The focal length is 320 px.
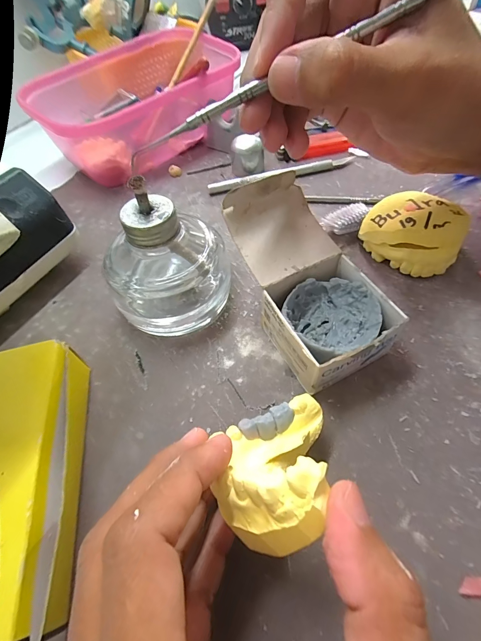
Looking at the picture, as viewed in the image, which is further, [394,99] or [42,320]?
[42,320]

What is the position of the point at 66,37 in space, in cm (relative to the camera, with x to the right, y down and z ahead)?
(-19.7, -32.1, 35.9)

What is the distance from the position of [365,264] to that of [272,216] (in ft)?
0.27

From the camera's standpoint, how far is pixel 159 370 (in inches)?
7.36

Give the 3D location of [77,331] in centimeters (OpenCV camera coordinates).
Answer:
(-10.7, 0.7, 20.9)

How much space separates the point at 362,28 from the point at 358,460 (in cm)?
18.4

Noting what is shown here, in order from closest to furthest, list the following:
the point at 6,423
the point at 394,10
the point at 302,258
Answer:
the point at 394,10, the point at 6,423, the point at 302,258

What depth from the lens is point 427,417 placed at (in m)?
0.16

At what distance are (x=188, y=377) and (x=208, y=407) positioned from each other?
0.02m

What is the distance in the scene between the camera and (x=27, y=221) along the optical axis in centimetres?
19.8

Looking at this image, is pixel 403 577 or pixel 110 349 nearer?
pixel 403 577

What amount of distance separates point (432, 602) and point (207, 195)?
0.29 metres

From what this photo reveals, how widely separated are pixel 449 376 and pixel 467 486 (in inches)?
2.17

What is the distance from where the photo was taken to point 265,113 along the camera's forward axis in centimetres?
14.0

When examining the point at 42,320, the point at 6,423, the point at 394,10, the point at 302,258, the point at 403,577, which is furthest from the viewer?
the point at 42,320

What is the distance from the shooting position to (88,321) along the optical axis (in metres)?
0.21

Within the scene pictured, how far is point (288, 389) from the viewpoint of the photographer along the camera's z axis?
175 millimetres

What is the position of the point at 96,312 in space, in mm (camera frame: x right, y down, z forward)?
(-98, -6, 216)

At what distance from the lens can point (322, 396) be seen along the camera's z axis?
171 millimetres

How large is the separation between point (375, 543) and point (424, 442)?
3.55 inches

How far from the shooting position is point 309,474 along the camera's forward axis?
0.09 m

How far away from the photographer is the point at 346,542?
3.24 inches

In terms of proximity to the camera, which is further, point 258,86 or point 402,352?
point 402,352
